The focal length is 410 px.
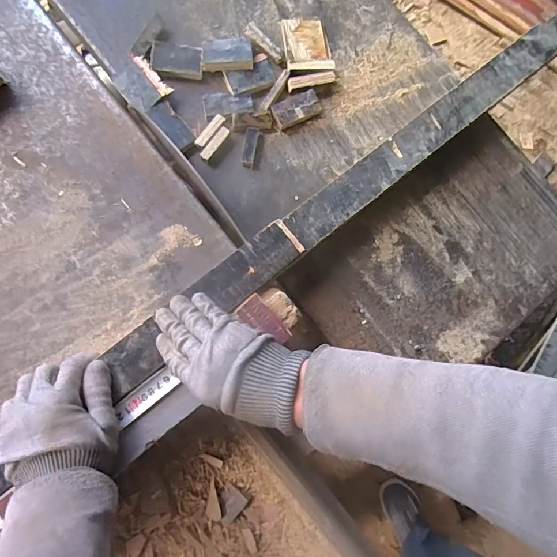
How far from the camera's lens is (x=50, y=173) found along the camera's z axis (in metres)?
0.501

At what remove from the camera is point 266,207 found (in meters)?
0.527

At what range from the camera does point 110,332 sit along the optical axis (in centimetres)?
49.1

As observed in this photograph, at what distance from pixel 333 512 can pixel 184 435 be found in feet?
0.740

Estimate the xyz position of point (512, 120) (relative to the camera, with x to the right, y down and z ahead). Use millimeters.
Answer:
(825, -558, 1440)

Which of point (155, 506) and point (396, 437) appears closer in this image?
point (396, 437)

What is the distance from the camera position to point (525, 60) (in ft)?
1.761

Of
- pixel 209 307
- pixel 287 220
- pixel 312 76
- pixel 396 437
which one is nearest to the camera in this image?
pixel 396 437

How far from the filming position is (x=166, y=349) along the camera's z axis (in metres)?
0.424

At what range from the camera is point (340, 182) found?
501 millimetres

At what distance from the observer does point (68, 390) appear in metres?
0.397

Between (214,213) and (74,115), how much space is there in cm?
21.1

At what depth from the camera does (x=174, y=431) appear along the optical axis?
0.527m

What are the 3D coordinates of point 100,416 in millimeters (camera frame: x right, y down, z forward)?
(-174, 135, 398)

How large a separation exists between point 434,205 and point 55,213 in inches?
19.20

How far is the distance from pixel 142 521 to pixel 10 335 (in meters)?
0.290

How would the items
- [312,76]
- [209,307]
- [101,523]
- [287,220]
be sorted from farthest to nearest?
[312,76]
[287,220]
[209,307]
[101,523]

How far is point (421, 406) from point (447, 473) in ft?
0.158

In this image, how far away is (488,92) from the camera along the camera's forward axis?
527mm

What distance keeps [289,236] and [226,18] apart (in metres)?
0.320

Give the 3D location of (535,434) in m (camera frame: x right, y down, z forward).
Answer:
(0.158, 0.096, 0.251)
